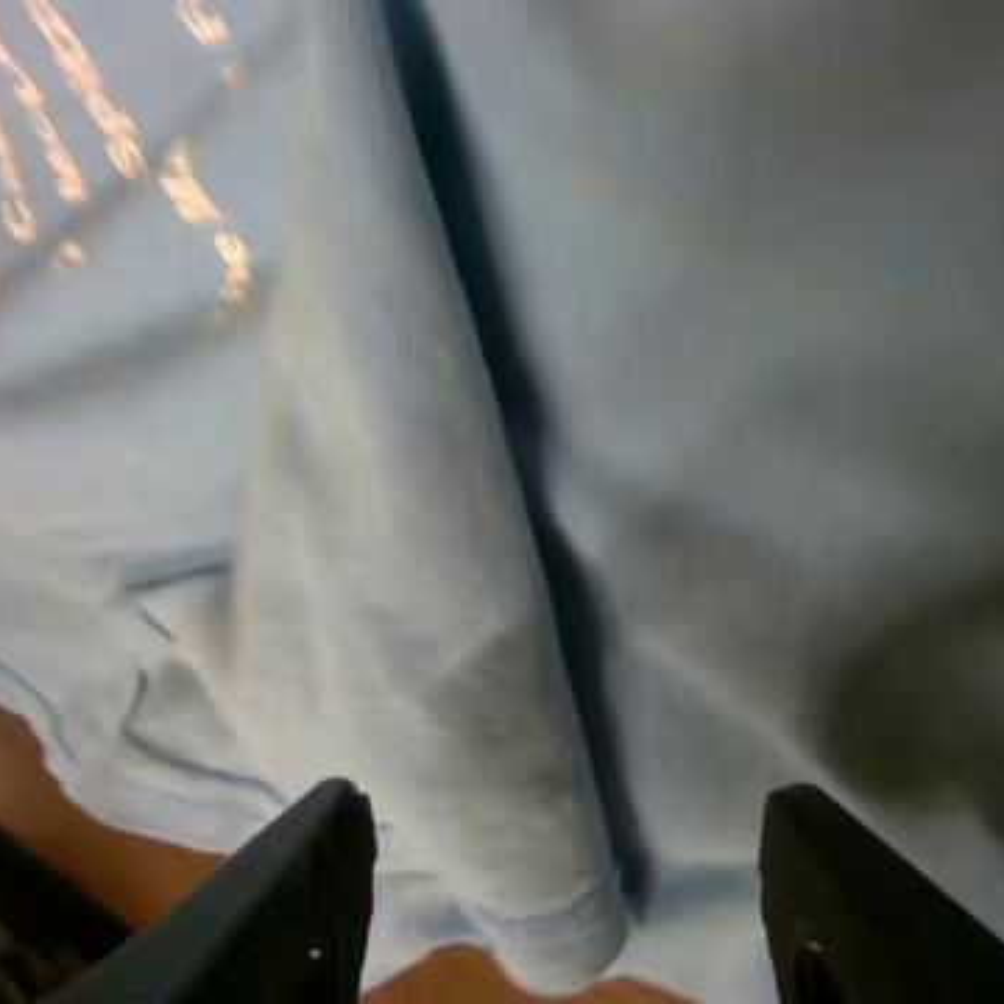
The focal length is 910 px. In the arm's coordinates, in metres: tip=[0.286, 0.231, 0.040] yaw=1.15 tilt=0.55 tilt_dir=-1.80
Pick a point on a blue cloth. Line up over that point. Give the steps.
Blue cloth: pixel (799, 408)
Where the gripper would land: (720, 622)
Gap right in the image ≈ 0.005 m
Gap up in the image ≈ 0.032 m
Image right, in the arm's axes = (cos(yaw), sin(yaw)) = (cos(1.15), sin(1.15)) = (0.408, 0.913)
Image up, in the arm's axes = (-sin(yaw), cos(yaw)) = (-0.913, 0.408)
Move = gap right * image right + gap up * image up = 0.005 * (0.408, 0.913) + 0.032 * (-0.913, 0.408) = (-0.027, 0.018) m
New position = tip + move = (0.286, 0.231) + (-0.027, 0.018) = (0.259, 0.249) m
Distance to move = sqrt((-0.027)^2 + 0.018^2) = 0.032 m
Lined up to begin with (within 0.02 m)? 0.032 >= 0.02, so no
